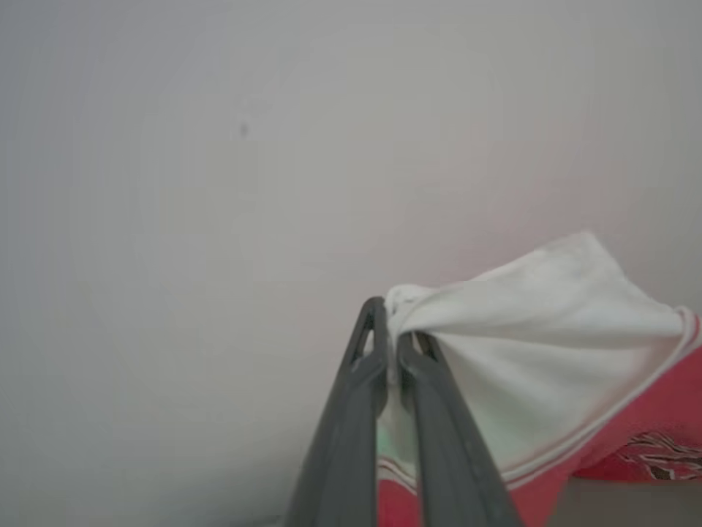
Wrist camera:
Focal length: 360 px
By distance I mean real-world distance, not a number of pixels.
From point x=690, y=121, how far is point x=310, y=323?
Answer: 37 cm.
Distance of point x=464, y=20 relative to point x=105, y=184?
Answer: 30 cm.
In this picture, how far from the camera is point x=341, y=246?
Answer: 31 cm.
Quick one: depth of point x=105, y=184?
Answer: 29 cm.
